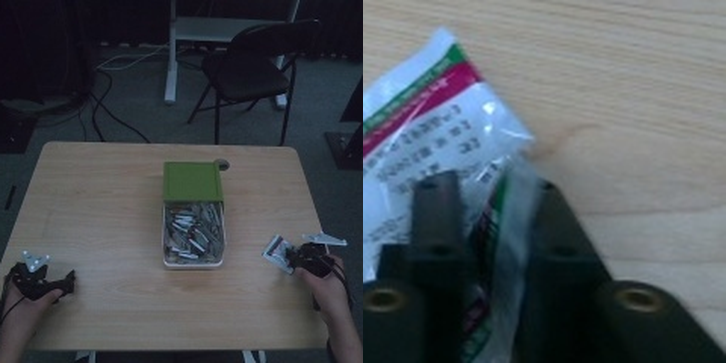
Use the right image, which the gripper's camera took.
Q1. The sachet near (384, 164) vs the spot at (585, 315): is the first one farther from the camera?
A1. Yep

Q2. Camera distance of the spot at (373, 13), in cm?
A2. It's about 15.1 cm away.

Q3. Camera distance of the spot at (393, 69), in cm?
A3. It's about 13.2 cm away.

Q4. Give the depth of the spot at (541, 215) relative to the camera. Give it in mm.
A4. That's 92 mm.

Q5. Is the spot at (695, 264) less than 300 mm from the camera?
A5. Yep

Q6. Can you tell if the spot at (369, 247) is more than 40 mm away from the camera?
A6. Yep

